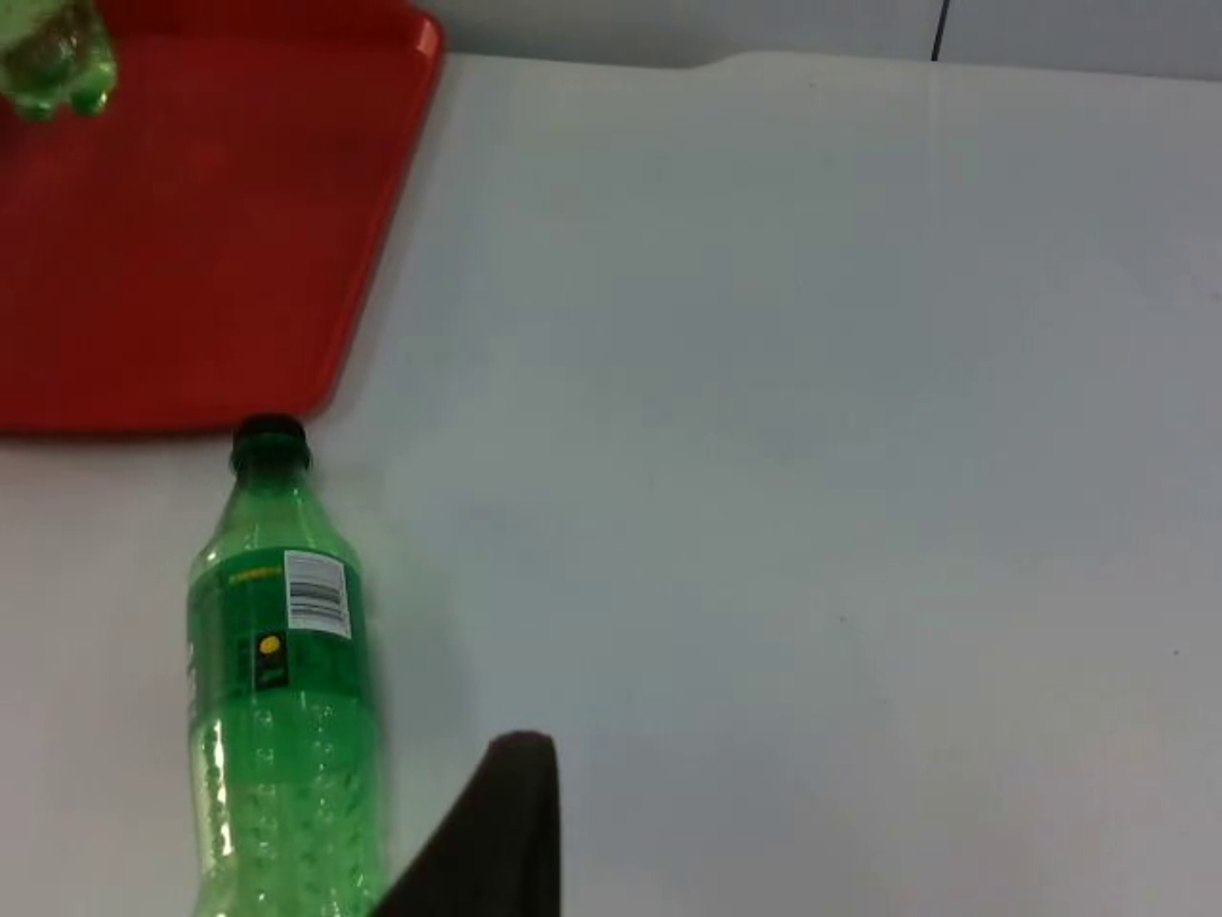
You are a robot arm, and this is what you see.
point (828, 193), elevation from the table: 0 inches
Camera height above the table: 15 inches
